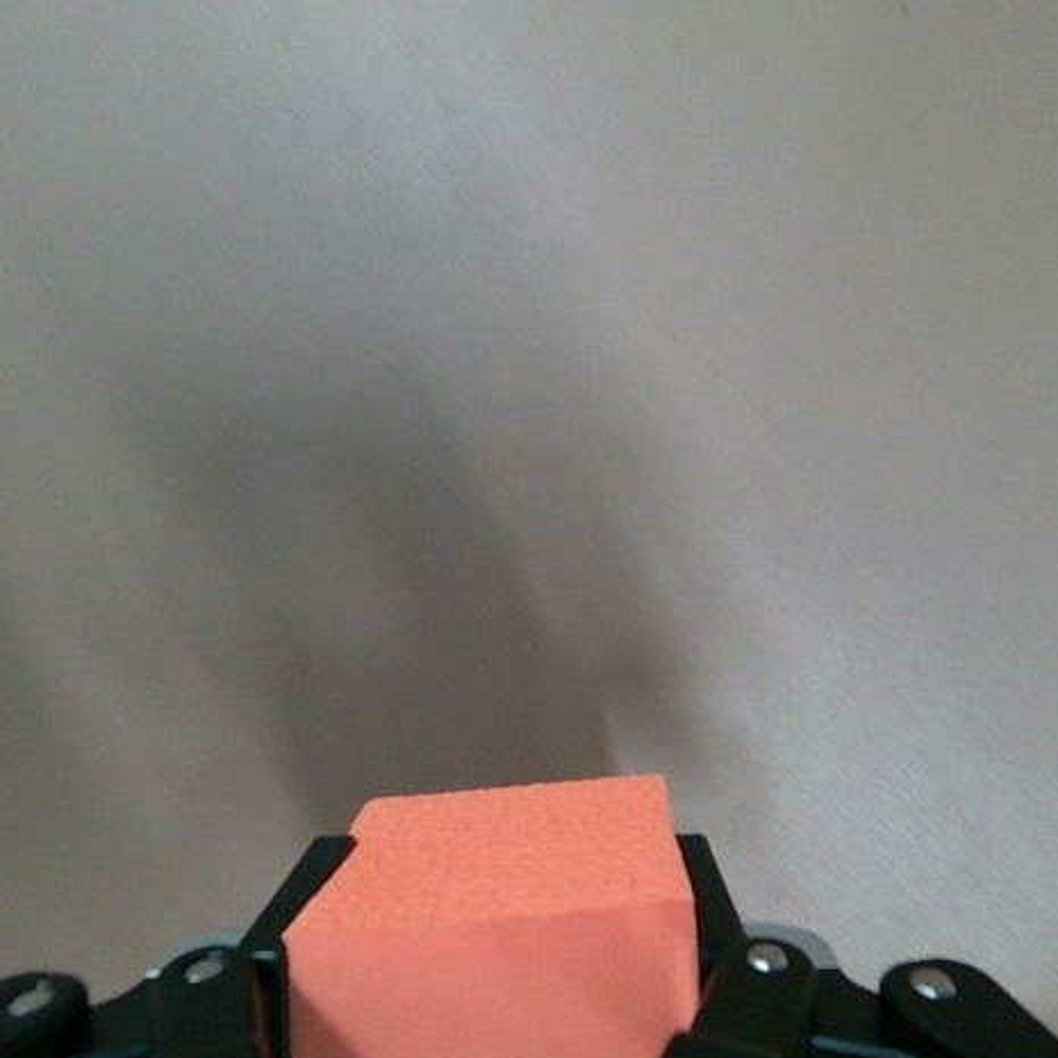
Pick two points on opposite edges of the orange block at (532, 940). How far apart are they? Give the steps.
Real size ≈ 5.7 cm
Opposite edges: (290, 955), (695, 930)
Apparent size = √((695 - 290)² + (955 - 930)²) = 406 px
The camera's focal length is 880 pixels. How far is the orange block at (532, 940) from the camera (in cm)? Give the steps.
Distance = focal length · real size / apparent size = 880 · 5.7 / 406 = 12.4 cm
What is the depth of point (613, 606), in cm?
21.4
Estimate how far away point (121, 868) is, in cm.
21.9
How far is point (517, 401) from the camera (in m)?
0.22
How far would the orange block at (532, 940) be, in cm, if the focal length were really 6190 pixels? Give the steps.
Distance = focal length · real size / apparent size = 6190 · 5.7 / 406 = 86.9 cm
